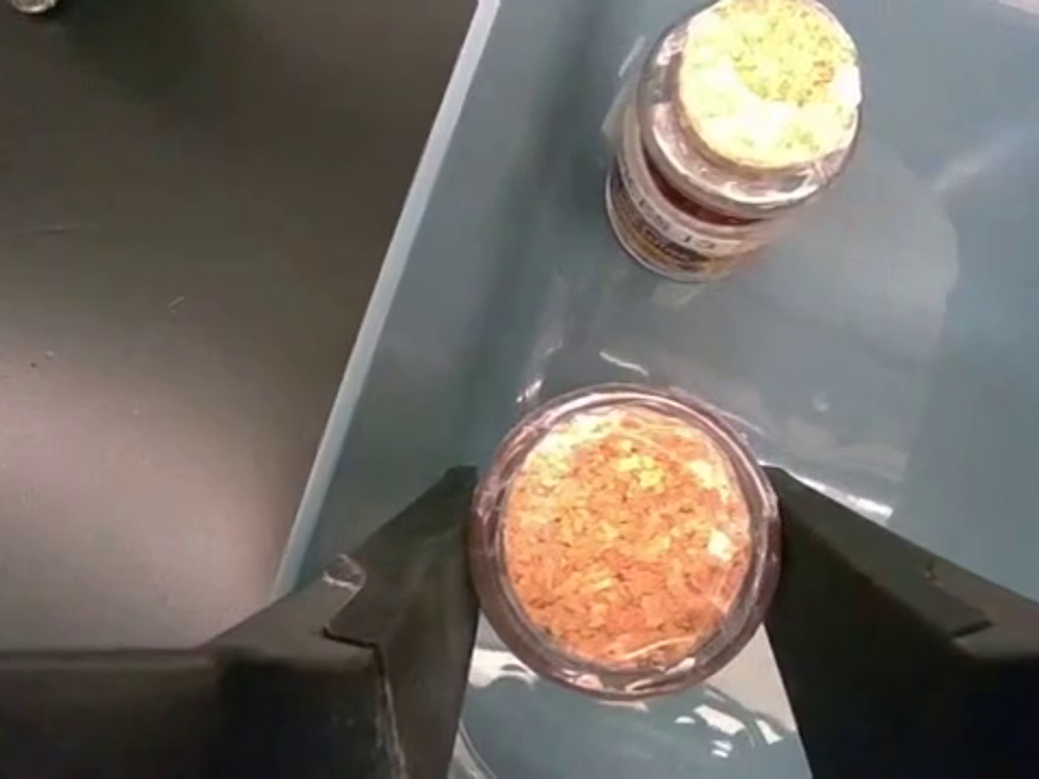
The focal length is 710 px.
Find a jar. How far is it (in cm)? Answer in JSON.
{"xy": [624, 529], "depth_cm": 8.4}
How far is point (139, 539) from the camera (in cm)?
16.8
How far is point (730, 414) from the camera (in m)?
0.17
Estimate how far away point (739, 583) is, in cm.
8.3
